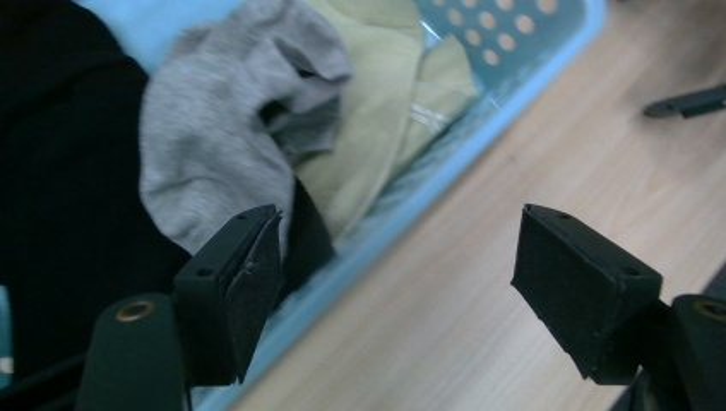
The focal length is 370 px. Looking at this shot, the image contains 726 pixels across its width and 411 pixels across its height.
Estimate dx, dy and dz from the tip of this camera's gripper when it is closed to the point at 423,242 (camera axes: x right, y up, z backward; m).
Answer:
(0.025, -0.014, -0.101)

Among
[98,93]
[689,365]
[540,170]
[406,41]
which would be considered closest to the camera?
[689,365]

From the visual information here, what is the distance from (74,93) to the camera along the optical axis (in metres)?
0.17

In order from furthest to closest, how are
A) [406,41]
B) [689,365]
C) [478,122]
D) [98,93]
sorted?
1. [406,41]
2. [98,93]
3. [478,122]
4. [689,365]

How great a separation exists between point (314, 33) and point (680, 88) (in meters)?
0.26

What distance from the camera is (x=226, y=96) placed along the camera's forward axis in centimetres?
15.4

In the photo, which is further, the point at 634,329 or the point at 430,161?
the point at 430,161

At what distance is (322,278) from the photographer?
5.11 inches

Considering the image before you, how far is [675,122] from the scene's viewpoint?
0.25m

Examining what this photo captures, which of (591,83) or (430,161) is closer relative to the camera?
(430,161)

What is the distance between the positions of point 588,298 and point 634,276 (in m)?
0.01

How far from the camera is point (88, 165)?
17.4 cm

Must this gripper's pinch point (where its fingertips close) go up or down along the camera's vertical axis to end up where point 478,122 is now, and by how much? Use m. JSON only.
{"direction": "up", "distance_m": 0.041}

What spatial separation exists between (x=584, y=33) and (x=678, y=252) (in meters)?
0.18

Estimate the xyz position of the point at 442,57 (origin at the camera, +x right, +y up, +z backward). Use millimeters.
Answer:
(45, 84, -209)

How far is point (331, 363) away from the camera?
0.20 meters

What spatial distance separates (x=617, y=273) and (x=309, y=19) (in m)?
0.14

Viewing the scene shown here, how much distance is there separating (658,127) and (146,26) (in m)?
0.32

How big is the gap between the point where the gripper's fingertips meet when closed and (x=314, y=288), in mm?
36

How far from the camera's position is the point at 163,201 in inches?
6.63

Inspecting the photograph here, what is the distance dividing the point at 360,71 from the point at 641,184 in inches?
7.81

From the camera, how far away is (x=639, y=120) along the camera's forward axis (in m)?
0.25

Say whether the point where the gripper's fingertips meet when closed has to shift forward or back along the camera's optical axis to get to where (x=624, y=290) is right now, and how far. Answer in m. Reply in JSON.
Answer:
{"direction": "back", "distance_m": 0.049}

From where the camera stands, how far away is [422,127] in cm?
18.7

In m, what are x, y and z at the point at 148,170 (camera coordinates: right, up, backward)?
(-0.096, 0.016, -0.164)

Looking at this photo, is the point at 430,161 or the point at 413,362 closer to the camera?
the point at 430,161

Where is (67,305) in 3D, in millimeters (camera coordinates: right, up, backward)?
(-135, -46, -168)
